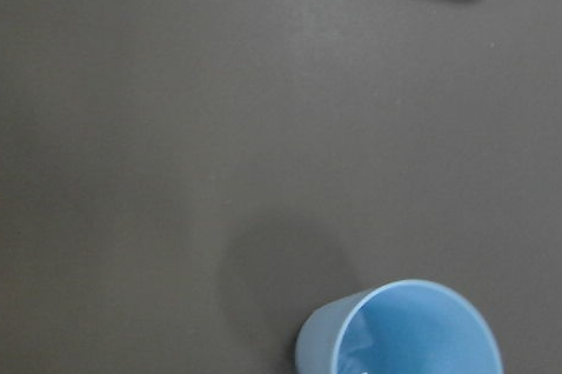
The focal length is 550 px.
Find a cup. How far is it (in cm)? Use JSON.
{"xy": [396, 354], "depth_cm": 29.1}
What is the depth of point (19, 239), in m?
0.275
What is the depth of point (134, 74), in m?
0.310
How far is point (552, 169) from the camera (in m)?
0.366
